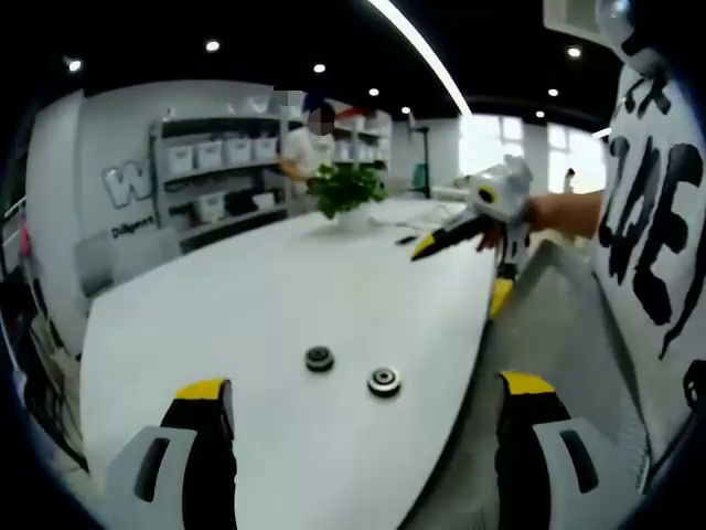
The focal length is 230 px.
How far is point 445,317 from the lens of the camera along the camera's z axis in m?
0.413

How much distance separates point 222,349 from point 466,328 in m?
0.435

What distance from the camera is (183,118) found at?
4.359 feet

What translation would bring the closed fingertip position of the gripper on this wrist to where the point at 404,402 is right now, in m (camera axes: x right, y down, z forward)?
(0.054, 0.107, 0.140)

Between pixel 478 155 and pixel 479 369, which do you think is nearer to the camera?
pixel 479 369

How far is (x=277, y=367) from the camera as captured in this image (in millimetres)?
318

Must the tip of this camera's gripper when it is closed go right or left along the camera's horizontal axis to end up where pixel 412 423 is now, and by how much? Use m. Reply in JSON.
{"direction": "right", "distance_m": 0.059}

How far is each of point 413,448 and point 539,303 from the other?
265 millimetres

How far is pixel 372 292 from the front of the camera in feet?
1.704

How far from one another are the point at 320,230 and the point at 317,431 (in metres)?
0.956

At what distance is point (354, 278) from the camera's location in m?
0.589

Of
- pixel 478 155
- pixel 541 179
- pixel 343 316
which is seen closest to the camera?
pixel 343 316

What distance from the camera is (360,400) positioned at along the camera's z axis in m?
0.263

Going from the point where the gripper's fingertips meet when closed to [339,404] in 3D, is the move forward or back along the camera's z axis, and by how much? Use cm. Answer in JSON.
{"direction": "forward", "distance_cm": 14.2}

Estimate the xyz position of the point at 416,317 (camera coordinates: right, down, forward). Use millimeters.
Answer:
(108, 88, 421)

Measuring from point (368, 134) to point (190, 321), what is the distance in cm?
418.8

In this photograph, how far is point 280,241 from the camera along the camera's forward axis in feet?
3.176

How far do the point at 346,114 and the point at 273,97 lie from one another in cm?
146.9

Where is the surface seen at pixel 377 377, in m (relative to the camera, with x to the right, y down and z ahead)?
(0.025, 0.137, 0.277)

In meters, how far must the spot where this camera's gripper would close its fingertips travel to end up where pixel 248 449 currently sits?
0.207

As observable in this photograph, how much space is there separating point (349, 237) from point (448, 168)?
14.607 ft

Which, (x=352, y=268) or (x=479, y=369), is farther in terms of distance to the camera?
(x=352, y=268)

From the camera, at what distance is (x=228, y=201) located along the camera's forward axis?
2.199 m

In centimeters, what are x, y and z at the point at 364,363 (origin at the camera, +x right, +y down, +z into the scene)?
(0.9, 13.7, 32.4)

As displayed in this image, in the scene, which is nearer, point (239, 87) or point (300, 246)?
point (300, 246)

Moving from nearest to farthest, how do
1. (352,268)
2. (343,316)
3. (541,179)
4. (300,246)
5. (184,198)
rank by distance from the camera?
(343,316) < (352,268) < (300,246) < (184,198) < (541,179)

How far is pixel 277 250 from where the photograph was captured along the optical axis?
84.5 centimetres
